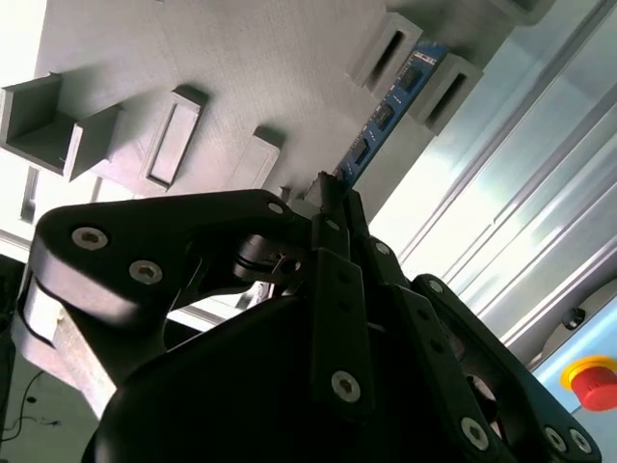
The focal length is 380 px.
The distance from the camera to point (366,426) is 6.6 cm.
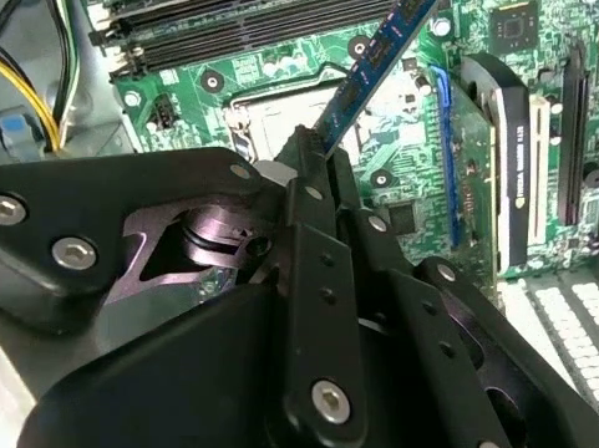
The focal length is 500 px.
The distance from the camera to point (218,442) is 6.2 cm.
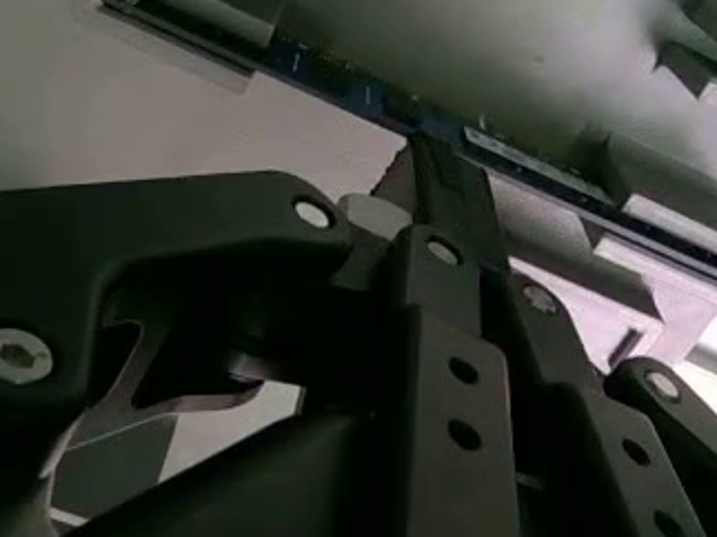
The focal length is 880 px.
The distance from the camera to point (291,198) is 12.1 cm.
